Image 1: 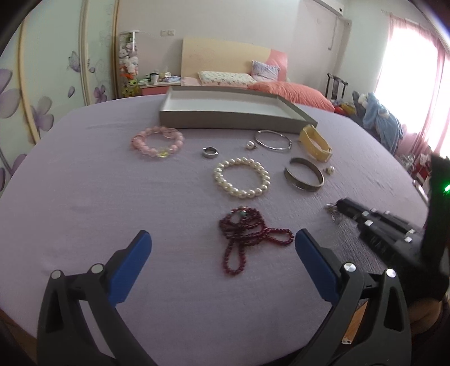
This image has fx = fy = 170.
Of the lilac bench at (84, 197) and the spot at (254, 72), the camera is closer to the lilac bench at (84, 197).
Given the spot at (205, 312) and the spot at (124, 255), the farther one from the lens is the spot at (205, 312).
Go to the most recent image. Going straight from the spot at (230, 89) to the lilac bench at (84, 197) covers 0.44 metres.
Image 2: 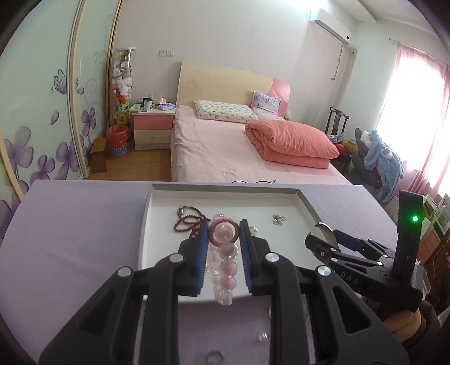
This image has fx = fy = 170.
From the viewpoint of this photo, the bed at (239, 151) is 1.23 metres away.
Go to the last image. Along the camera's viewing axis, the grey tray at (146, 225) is 0.24 metres out.
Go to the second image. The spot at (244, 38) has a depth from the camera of 1.54 metres.
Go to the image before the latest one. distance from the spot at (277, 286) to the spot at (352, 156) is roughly 0.36 metres
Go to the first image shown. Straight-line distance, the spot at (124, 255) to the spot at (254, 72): 2.44 metres.
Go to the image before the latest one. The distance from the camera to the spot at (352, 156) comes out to 0.32 metres.
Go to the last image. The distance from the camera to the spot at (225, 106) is 1.81 metres.
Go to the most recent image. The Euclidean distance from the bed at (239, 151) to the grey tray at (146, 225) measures 1.06 metres.
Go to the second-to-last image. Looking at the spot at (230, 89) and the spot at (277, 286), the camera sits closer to the spot at (277, 286).
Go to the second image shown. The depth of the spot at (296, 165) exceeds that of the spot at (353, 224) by 0.89 metres.
